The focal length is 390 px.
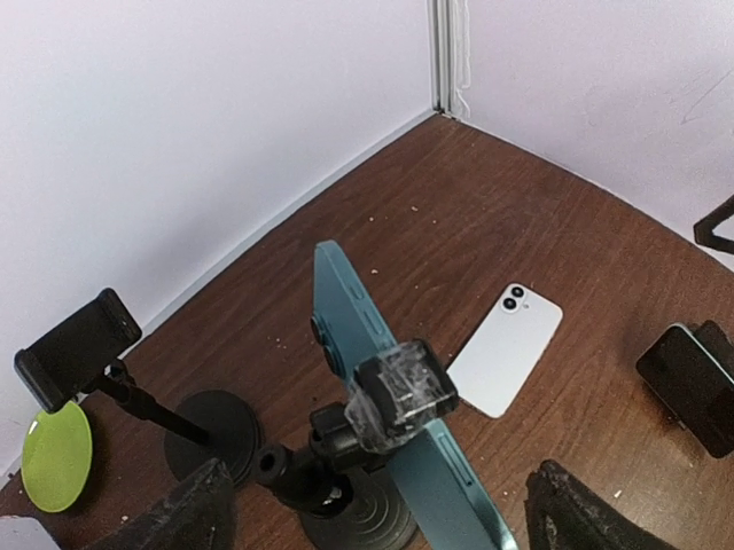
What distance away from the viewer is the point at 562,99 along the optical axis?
0.51m

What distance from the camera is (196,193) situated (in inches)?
17.05

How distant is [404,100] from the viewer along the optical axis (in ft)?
2.01

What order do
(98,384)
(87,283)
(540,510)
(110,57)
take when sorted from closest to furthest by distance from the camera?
(540,510), (98,384), (110,57), (87,283)

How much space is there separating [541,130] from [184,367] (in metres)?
0.64

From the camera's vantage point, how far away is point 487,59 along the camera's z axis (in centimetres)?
55.3

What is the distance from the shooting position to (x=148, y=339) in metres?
0.44

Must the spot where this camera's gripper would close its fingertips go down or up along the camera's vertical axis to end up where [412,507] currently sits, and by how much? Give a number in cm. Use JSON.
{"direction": "down", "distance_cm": 4.5}

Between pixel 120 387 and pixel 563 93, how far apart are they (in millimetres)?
658

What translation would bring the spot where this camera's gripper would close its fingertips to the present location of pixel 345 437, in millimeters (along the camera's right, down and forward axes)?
(-12, -1, 33)

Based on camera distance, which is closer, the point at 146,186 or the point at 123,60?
the point at 123,60

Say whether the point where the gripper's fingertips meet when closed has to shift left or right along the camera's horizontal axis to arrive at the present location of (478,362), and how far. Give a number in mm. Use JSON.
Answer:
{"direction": "right", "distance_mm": 100}

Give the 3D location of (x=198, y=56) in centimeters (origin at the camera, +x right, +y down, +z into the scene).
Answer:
(-19.3, -25.0, 33.7)

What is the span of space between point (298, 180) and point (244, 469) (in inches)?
15.75

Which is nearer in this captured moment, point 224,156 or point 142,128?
point 142,128

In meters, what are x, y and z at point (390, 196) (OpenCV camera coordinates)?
(0.018, -0.126, 0.526)

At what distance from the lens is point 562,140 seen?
1.833ft

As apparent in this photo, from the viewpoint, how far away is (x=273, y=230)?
0.52 meters

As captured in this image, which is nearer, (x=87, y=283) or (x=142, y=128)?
(x=142, y=128)

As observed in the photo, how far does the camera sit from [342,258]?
15.5 centimetres

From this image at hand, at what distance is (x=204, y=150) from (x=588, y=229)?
0.50 m

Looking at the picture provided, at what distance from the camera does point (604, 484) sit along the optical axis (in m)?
0.29

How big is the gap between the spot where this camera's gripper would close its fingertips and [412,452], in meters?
0.04

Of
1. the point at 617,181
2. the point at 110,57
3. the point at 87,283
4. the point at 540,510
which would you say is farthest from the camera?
the point at 617,181

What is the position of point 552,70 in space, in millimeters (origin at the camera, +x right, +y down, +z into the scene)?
(267, -331, 484)

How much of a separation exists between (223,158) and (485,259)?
0.34 metres

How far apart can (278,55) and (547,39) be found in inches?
15.16
